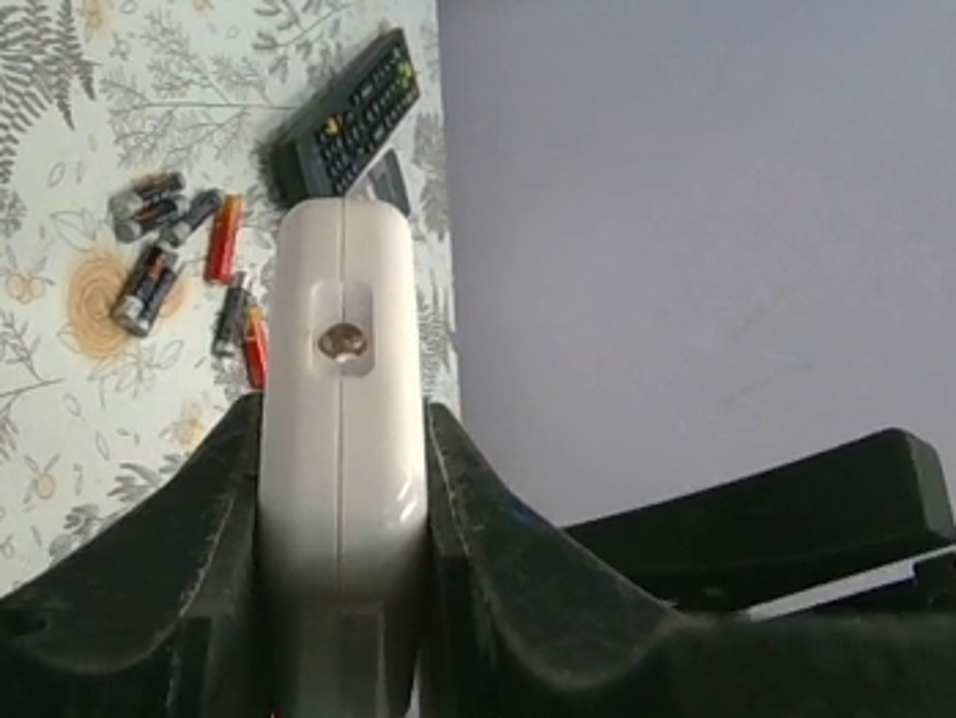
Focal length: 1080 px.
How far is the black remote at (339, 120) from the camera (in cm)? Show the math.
Actual span ≈ 5.2 cm
Edges: (316, 95), (376, 160)
Apparent span = √((376 - 316)² + (160 - 95)²) = 88 px
Distance from the camera = focal length × actual span / apparent span = 1080 × 5.2 / 88 = 63.8 cm
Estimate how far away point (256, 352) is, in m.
0.53
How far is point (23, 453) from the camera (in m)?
0.40
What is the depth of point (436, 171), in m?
0.75
